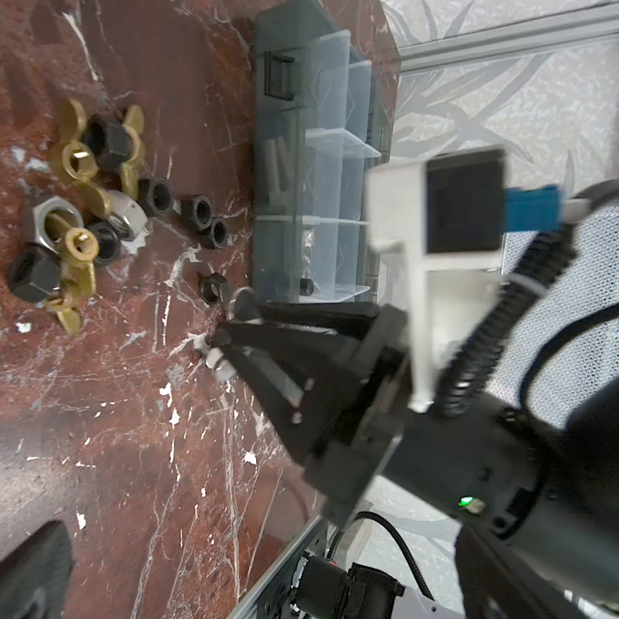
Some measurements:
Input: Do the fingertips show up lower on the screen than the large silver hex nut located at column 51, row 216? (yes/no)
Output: Yes
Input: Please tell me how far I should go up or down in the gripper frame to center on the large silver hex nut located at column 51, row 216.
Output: 5.2 centimeters up
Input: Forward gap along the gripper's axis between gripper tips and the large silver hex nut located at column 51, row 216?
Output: 11.4 centimeters
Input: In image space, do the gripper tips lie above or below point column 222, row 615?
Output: Above
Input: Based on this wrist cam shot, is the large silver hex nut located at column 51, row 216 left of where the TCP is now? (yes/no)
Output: Yes
